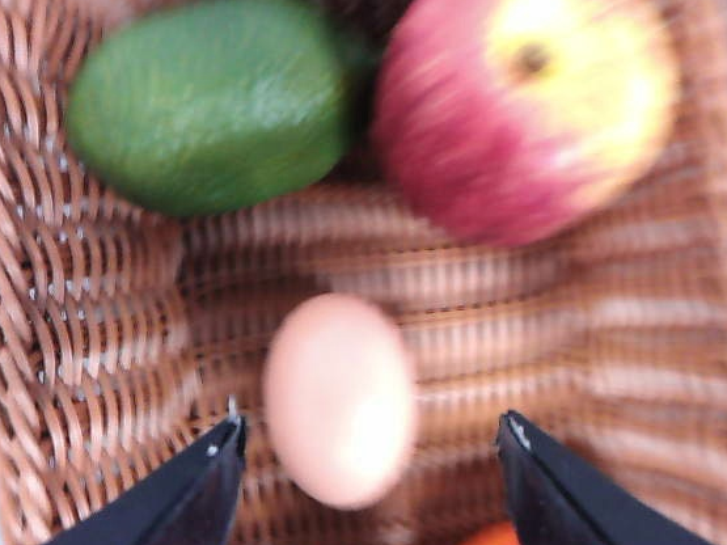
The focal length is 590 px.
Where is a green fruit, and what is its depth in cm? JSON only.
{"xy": [223, 102], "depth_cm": 14.7}
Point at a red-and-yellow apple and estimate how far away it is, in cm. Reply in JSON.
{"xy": [528, 87], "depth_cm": 13.2}
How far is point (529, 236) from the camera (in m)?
0.16
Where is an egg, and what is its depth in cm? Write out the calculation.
Location: (339, 388)
Edges: (333, 293), (347, 509)
Span in the image = sqrt((347 - 333)^2 + (509 - 293)^2) = 216 px
Actual span: about 6.1 cm
Depth = focal length * actual span / span in the image = 590 * 6.1 / 216 = 16.7 cm
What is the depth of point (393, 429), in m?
0.17
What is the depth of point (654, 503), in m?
0.18
